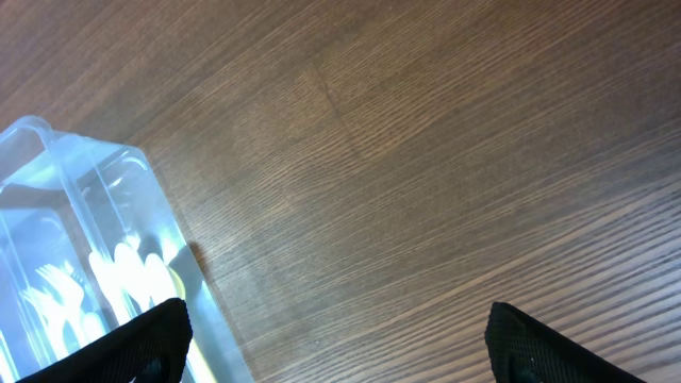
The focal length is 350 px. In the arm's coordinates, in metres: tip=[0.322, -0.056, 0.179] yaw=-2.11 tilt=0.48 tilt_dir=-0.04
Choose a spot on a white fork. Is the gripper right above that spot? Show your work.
White fork: pixel (71, 293)
Spot straight below the gripper: (394, 230)
Gap right in the image: about -0.346 m
Gap up in the image: about -0.081 m
Image right, in the arm's axes = (cos(yaw), sin(yaw)) = (cos(-2.11), sin(-2.11)) = (-0.513, -0.858)
Image up, in the arm's axes = (-sin(yaw), cos(yaw)) = (0.858, -0.513)
Move = gap right * image right + gap up * image up = -0.346 * (-0.513, -0.858) + (-0.081) * (0.858, -0.513) = (0.108, 0.338) m
New position = tip + move = (0.322, -0.056) + (0.108, 0.338) = (0.430, 0.282) m
Distance to move = sqrt(0.108^2 + 0.338^2) = 0.355 m
Lined up (within 0.02 m)? 0.355 >= 0.02, so no
